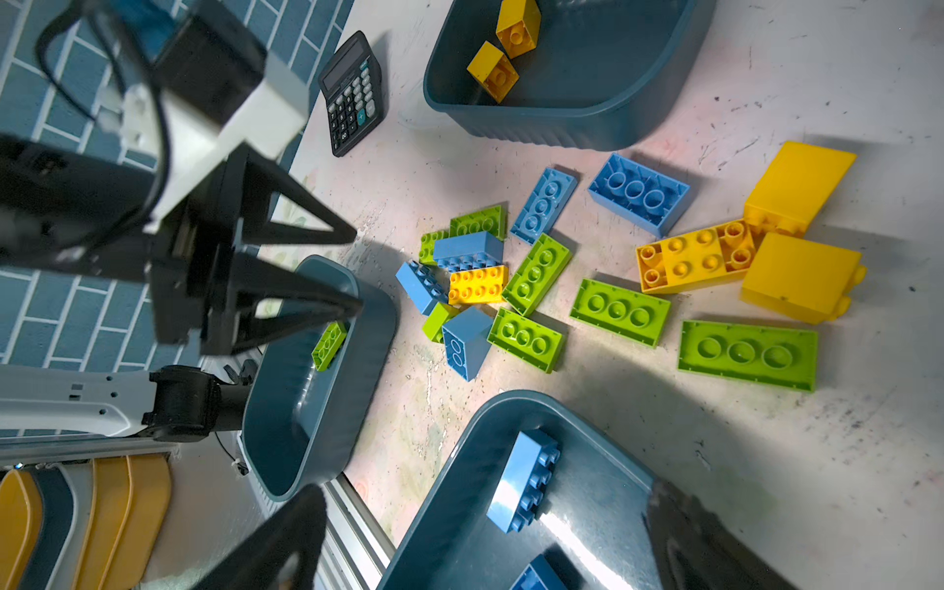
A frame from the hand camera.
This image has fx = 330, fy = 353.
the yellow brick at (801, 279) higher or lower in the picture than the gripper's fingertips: higher
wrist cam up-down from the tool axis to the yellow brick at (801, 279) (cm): up by 2.3
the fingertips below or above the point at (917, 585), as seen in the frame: above
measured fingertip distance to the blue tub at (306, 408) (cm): 44.8
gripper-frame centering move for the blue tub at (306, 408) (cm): left by 23.8 and down by 23.8
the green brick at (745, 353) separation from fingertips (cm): 19.1
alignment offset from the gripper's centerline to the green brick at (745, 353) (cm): right by 16.0 and down by 2.3
